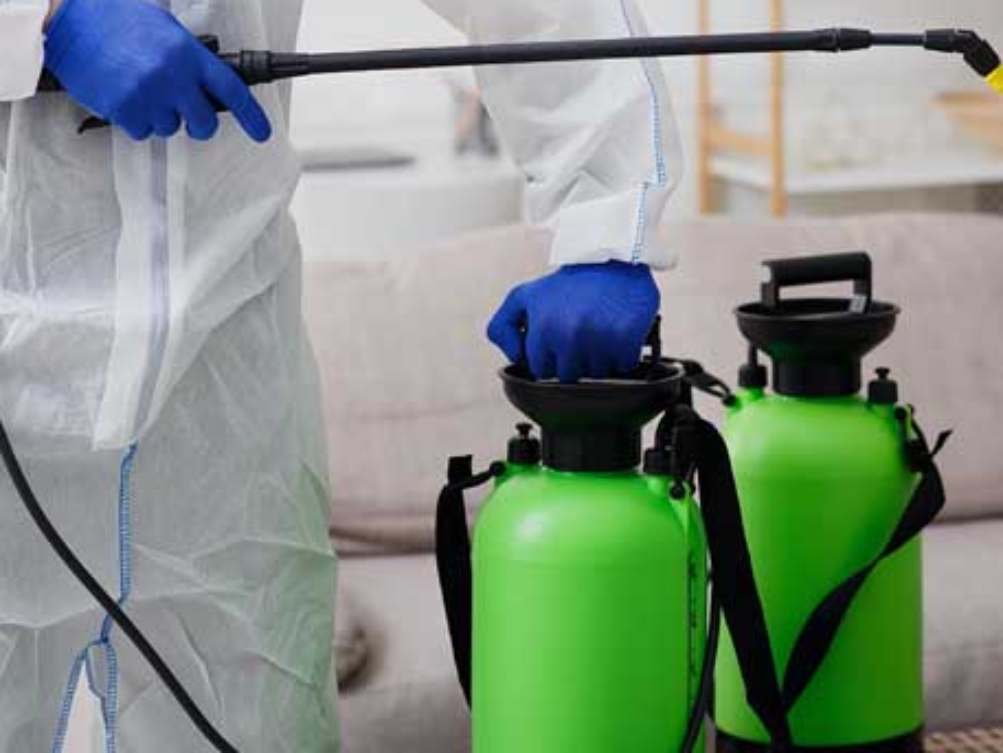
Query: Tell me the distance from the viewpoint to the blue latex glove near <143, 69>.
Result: 2205 millimeters
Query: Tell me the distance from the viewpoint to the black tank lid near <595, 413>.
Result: 2231 millimeters
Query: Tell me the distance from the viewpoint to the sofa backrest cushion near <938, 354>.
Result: 3531 millimeters
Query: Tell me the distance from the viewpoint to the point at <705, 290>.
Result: 3493 millimeters
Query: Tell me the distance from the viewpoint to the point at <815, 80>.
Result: 5175 millimeters
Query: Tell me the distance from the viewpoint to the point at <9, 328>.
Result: 2287 millimeters
